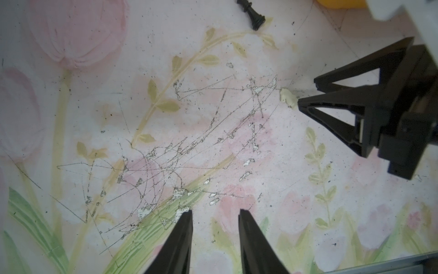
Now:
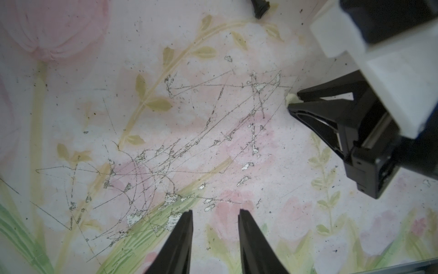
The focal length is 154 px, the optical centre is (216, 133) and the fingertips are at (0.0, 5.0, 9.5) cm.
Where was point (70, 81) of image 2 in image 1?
[90, 86]
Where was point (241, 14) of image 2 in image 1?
[240, 27]
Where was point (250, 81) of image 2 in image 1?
[249, 85]
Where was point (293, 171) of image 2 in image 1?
[291, 166]
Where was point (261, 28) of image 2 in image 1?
[258, 39]
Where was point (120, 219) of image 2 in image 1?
[131, 212]
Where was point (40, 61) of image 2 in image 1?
[65, 69]
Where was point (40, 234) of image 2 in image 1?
[57, 227]
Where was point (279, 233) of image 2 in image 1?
[280, 227]
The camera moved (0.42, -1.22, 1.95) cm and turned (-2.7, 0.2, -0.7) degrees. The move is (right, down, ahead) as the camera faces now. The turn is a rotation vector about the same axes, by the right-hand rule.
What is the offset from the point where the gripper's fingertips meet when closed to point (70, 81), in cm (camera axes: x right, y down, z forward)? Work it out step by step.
In image 1: (90, 86)
Lens distortion: small
Without the rotation = (90, 86) rotated by (2.7, -0.2, 0.7) degrees = (88, 76)
Shift in x = 88 - 70 = 18 px
Pixels from centre = 88 - 216 = -128 px
Depth = (focal length * move right - pixels from centre * move ahead) / shift = (154 * 0.42 - (-128) * 1.95) / 18 = (64.68 - (-249.6)) / 18 = 314.28 / 18 = 17.5 cm
Right of the camera: about -16.7 cm
Down from the camera: about -5.6 cm
Offset = (right, down, depth) - fingertips = (-16.7, -5.6, 17.5) - (0.0, 5.0, 9.5) = (-16.7, -10.6, 8.0) cm
If I closed now, would that point be between the fingertips? no
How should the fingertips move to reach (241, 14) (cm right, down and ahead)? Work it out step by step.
In image 1: (240, 27)
Lens distortion: small
Without the rotation = (240, 27) rotated by (2.7, -0.2, 0.7) degrees = (242, 16)
Shift in y = 16 - 14 = 2 px, too small to triangulate
Depth by eye: about 18.0 cm
Right of the camera: about 2.9 cm
Down from the camera: about -13.1 cm
Offset = (right, down, depth) - fingertips = (2.9, -13.1, 18.0) - (0.0, 5.0, 9.5) = (2.9, -18.1, 8.5) cm
If I closed now, would that point be between the fingertips? no
